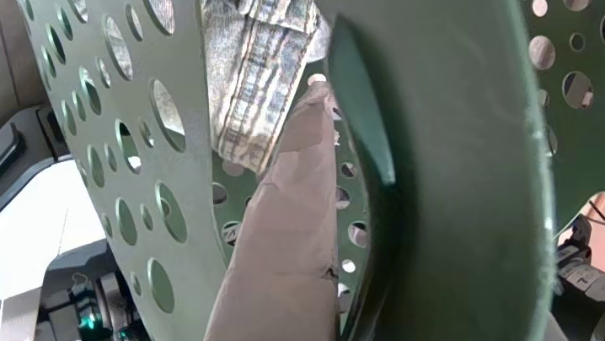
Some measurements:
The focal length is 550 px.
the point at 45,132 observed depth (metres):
0.40
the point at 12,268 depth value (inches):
17
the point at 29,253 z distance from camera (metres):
0.43
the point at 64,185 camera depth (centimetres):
40
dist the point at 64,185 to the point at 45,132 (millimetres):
42
